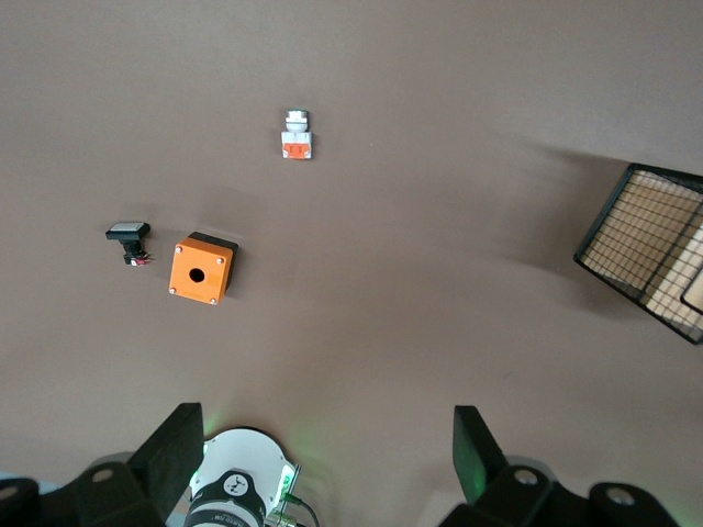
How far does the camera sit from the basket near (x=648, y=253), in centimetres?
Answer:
The distance between the lens and the basket near (x=648, y=253) is 51.4 cm.
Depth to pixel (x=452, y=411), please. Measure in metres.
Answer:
Pixel (x=452, y=411) is at a depth of 0.747 m.
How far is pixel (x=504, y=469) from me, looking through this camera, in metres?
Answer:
The range from the camera to pixel (x=504, y=469) is 0.112 m.
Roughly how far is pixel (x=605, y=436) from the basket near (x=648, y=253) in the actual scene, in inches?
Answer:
The actual distance between pixel (x=605, y=436) and the basket near (x=648, y=253) is close to 16.5 in.
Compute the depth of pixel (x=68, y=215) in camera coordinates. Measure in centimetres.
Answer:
Looking through the camera, pixel (x=68, y=215) is about 63.0 cm away.
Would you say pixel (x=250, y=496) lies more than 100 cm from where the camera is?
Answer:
No
